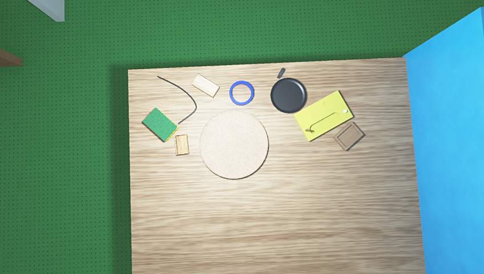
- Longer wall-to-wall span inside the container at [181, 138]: 70 millimetres
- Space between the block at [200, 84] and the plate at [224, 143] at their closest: 65 millimetres
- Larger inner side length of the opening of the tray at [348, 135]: 76 millimetres
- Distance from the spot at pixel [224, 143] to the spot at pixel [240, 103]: 166 millimetres
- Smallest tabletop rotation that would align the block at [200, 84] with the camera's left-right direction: 32°
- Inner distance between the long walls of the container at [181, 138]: 41 millimetres
